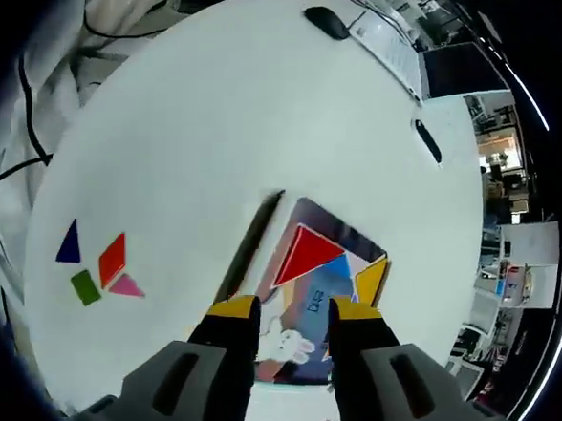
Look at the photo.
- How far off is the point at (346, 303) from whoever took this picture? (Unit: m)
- The depth of the point at (346, 303) is 0.093 m.
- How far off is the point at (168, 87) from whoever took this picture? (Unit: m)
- The depth of the point at (168, 87) is 0.157 m.
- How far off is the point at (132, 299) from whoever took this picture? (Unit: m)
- The depth of the point at (132, 299) is 0.133 m.
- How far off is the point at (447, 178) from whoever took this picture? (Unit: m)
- The depth of the point at (447, 178) is 0.378 m.
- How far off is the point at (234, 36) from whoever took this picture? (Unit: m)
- The depth of the point at (234, 36) is 0.187 m.
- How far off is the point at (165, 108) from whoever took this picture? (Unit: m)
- The depth of the point at (165, 108) is 0.156 m.
